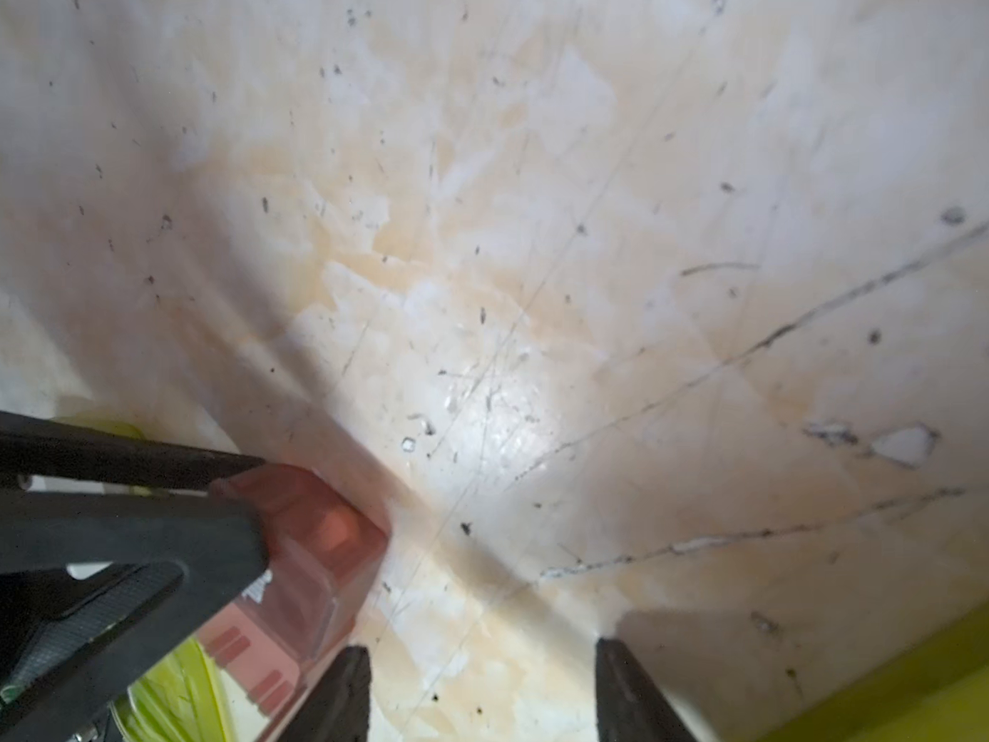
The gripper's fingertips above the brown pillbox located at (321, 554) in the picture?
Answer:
No.
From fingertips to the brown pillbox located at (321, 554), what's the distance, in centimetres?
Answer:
Close to 4 cm.
